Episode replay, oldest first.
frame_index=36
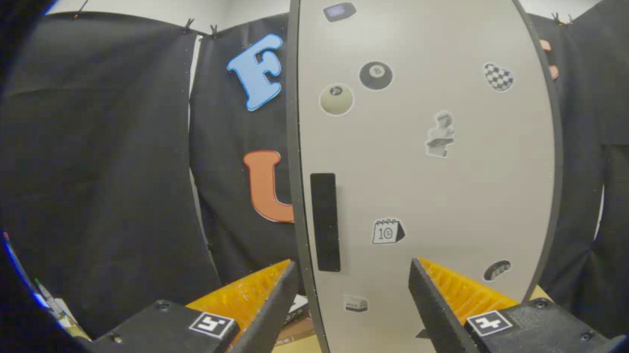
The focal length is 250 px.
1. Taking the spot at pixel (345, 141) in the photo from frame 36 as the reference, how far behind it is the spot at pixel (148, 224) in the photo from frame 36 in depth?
557 mm.
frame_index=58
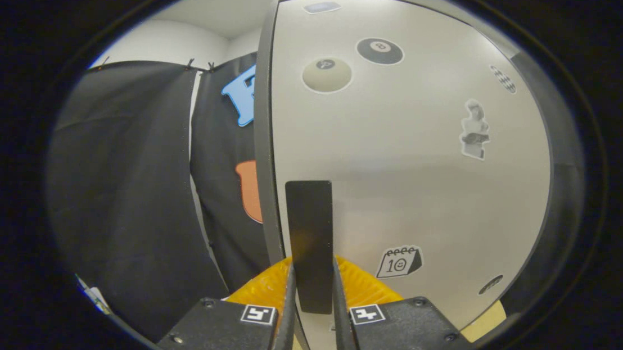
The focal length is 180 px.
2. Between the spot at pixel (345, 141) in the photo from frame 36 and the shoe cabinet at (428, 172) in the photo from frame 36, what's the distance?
Around 117 mm.
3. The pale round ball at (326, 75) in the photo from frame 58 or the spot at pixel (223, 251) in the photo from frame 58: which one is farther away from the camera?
The spot at pixel (223, 251) in the photo from frame 58 lies farther out.
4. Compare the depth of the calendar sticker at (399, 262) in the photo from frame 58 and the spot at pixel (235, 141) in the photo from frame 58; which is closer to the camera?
I'd say the calendar sticker at (399, 262) in the photo from frame 58.
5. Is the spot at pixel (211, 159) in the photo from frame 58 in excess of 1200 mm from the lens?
No
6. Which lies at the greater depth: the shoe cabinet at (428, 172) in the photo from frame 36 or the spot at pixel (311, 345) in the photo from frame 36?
the spot at pixel (311, 345) in the photo from frame 36
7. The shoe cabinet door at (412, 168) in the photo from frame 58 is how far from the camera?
Around 137 mm.
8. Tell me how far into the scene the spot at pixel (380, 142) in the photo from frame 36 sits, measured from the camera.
About 299 mm.
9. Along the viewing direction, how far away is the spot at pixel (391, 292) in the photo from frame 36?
About 325 mm from the camera.
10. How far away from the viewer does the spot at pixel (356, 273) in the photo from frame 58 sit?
Estimated at 105 mm.
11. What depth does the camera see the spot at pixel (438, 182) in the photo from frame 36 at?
283 mm.
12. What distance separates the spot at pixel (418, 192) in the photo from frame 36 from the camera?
Maybe 293 mm.
